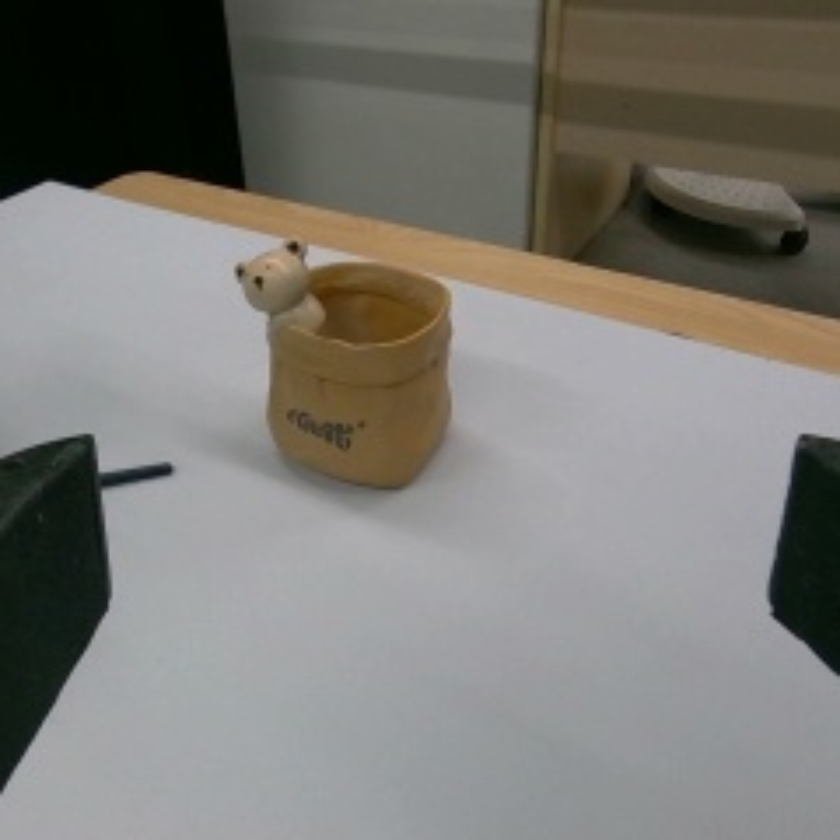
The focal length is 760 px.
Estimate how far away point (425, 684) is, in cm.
26.0
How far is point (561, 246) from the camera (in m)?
1.716
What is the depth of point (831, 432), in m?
0.352
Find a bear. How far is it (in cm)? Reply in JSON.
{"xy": [274, 271], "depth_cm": 29.6}
